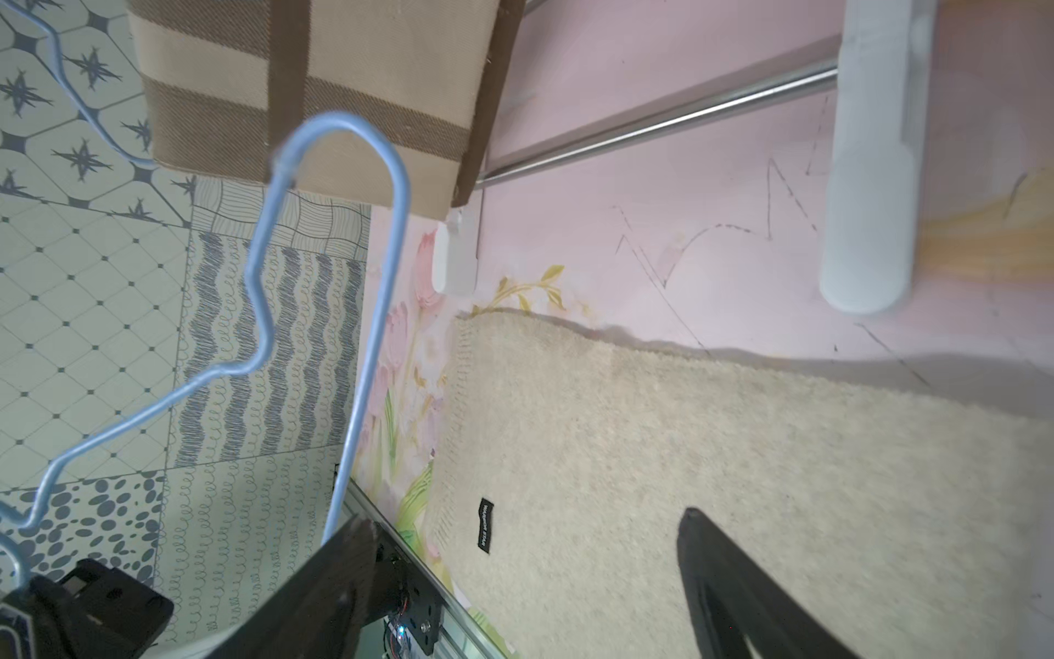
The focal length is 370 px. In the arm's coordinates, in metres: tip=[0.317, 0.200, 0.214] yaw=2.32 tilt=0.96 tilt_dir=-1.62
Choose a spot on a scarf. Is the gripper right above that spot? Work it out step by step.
Scarf: pixel (684, 457)
Where the gripper would land: (738, 451)
Error right in the image: about -0.033 m
Error up in the image: about -0.008 m
Image right, in the arm's axes = (cos(yaw), sin(yaw)) = (cos(2.32), sin(2.32)) = (-0.681, 0.732)
Image up, in the arm's axes = (-sin(yaw), cos(yaw)) = (-0.732, -0.681)
Move = error right * image right + error up * image up = -0.033 * (-0.681, 0.732) + (-0.008) * (-0.732, -0.681) = (0.028, -0.019) m
Target = tip + move = (0.317, 0.200) + (0.028, -0.019) = (0.345, 0.181) m
Distance to move = sqrt(0.028^2 + (-0.019)^2) = 0.034 m
Lined up (within 0.02 m)? 0.034 >= 0.02, so no
